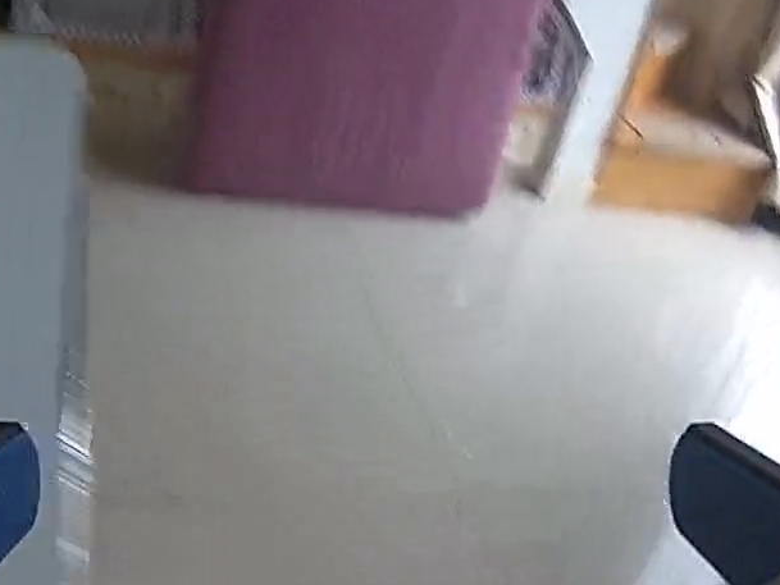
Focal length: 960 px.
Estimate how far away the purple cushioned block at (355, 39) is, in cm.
211.9
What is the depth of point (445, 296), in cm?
194.2
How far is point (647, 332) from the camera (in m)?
2.019
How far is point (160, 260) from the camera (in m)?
1.808
